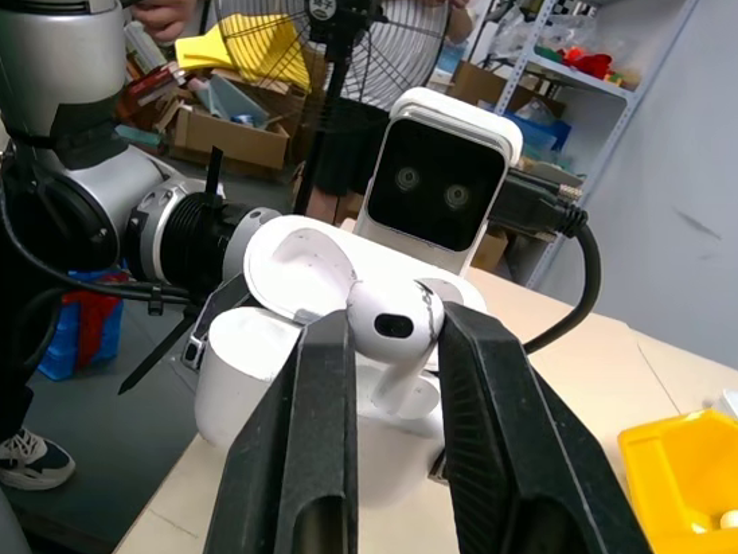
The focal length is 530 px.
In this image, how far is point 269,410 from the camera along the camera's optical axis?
68mm

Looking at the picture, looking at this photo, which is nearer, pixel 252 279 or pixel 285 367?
pixel 285 367

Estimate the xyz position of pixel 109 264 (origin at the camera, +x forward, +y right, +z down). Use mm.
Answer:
(281, -138, -7)

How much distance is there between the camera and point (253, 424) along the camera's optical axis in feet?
0.220

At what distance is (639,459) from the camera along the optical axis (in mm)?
374

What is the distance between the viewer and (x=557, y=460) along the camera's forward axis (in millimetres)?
62

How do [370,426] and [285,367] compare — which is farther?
[370,426]

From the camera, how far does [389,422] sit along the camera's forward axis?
0.110 metres

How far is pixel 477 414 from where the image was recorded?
0.070 metres

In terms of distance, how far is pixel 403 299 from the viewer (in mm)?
96

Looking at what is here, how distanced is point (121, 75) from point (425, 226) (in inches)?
7.57

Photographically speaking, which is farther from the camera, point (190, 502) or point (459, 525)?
point (190, 502)

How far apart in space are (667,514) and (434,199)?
27.7cm

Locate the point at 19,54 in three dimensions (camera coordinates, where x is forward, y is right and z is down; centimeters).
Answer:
(23.2, -15.4, -9.8)

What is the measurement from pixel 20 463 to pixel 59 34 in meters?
0.990

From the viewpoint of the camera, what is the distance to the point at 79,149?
269 mm

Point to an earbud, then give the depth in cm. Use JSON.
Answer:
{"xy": [394, 327], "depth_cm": 9.7}

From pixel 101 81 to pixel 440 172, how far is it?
18.5 centimetres
